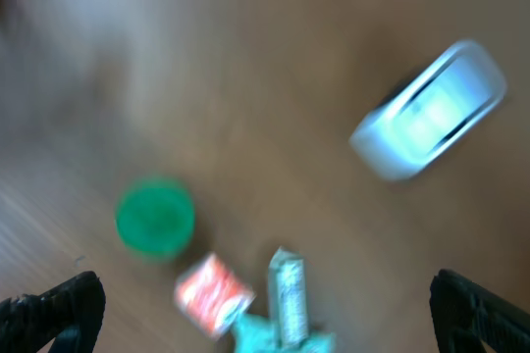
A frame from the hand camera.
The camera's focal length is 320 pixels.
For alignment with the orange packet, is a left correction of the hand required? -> Yes.
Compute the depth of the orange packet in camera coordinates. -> Seen from the camera, the orange packet lies at a depth of 341 millimetres.
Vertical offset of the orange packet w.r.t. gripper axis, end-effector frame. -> Seen from the wrist camera, the orange packet sits off the gripper axis vertically, at 195 millimetres down.
